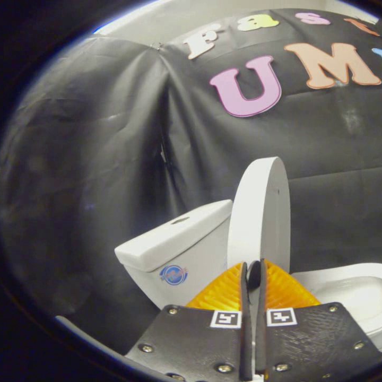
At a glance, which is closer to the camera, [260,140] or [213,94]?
[260,140]

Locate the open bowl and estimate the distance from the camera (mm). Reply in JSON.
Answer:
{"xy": [365, 291], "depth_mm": 199}

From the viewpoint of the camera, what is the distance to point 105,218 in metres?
0.576

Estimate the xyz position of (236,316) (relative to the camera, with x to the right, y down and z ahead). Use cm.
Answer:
(1.5, 6.8, 6.1)

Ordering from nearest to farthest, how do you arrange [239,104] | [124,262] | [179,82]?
[124,262], [239,104], [179,82]

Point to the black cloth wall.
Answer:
[85,159]

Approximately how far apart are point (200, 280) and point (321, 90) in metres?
0.793

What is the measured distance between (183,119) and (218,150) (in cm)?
25.8

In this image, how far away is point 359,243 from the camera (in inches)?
16.51

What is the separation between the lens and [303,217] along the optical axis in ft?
1.891

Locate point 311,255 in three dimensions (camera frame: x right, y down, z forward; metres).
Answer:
(0.501, 0.332, 0.572)

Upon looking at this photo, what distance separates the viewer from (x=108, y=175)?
607mm

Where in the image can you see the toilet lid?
(260, 212)

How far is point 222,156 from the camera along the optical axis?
0.765m

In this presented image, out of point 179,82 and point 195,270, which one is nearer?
point 195,270

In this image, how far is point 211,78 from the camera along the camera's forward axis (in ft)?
2.319

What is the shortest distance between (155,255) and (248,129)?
0.651 m

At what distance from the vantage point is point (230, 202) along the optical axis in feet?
1.580

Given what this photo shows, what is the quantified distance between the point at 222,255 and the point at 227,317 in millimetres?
318

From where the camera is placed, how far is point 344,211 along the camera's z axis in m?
0.456
